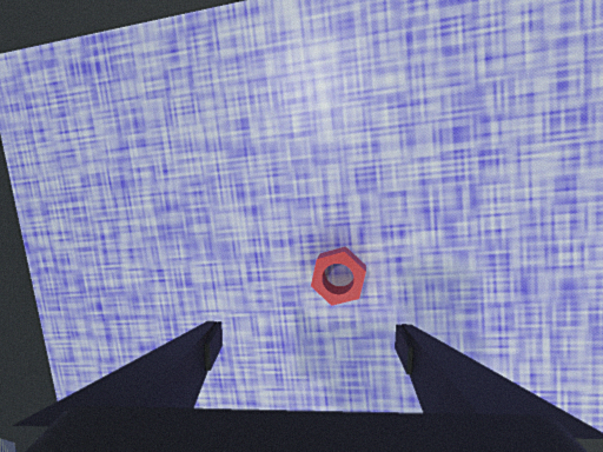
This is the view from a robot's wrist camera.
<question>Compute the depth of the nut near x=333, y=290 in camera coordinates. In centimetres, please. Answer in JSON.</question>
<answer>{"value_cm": 22.8}</answer>
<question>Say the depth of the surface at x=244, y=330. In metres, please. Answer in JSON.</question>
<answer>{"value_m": 0.255}</answer>
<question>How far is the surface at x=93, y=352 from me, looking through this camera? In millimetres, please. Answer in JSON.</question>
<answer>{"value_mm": 282}</answer>
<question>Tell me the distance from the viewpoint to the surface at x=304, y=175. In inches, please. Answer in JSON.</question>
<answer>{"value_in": 9.1}</answer>
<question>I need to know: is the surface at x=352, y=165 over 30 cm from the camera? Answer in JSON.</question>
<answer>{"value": false}</answer>
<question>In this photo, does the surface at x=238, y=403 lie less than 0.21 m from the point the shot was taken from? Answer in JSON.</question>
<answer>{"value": false}</answer>
